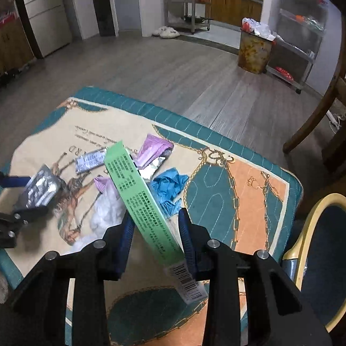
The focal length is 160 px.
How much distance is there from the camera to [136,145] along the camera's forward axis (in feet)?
0.789

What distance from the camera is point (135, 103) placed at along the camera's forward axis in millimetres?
283

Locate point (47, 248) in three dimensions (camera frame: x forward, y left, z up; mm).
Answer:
(157, 169, -104)

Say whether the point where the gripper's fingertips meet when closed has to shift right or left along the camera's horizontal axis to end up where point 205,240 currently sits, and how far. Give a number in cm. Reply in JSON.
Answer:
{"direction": "right", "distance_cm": 3.0}

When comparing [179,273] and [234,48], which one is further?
[234,48]

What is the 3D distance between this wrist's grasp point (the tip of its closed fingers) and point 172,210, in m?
0.064

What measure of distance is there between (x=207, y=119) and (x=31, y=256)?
0.661m

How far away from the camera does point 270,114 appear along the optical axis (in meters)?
0.665

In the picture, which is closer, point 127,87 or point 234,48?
point 127,87

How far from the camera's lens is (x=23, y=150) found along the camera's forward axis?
0.229 meters

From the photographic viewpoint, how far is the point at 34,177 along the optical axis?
18.0 centimetres

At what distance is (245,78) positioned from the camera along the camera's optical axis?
2.713 ft

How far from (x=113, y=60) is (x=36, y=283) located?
1.273 meters

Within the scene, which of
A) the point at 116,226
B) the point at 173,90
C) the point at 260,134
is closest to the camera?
the point at 116,226

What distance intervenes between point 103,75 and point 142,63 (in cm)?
26.2

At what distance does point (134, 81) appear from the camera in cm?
73.9

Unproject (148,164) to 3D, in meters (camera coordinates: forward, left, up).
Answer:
(0.200, 0.030, 0.010)

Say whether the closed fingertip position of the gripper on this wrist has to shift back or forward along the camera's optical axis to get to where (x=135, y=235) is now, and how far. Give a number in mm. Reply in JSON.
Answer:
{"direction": "forward", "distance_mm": 51}

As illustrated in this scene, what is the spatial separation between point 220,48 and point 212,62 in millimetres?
448

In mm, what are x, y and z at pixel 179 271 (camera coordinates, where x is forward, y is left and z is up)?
(100, -6, -69)

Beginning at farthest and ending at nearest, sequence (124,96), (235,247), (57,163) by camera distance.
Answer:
(124,96)
(57,163)
(235,247)

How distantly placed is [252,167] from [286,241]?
0.120 m

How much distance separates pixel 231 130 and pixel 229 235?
1.628 feet

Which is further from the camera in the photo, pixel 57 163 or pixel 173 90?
pixel 173 90

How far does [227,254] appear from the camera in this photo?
0.070 m

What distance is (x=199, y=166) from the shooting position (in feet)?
0.741

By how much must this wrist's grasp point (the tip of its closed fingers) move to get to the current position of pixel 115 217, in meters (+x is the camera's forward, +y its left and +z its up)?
(0.026, 0.046, -0.007)
